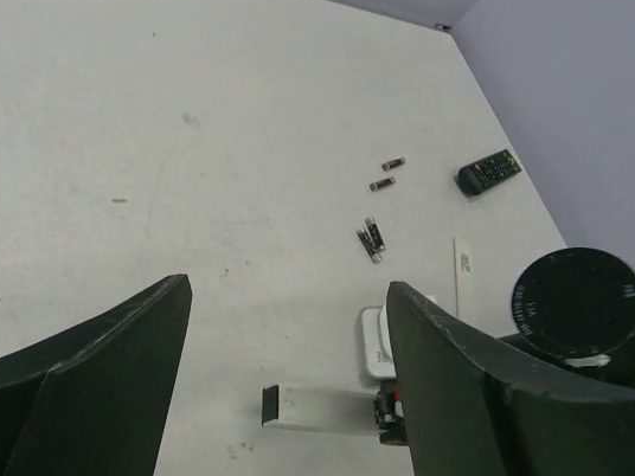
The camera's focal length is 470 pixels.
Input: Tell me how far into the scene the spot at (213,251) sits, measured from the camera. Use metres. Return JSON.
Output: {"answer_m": 0.431}
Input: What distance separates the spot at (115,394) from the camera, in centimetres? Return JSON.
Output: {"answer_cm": 9.3}
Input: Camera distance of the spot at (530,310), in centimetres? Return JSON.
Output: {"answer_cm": 22.1}
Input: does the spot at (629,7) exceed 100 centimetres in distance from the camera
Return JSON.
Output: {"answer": false}
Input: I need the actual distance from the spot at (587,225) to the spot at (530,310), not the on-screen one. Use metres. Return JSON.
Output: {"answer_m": 0.675}
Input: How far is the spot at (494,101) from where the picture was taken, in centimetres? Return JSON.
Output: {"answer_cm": 91.0}
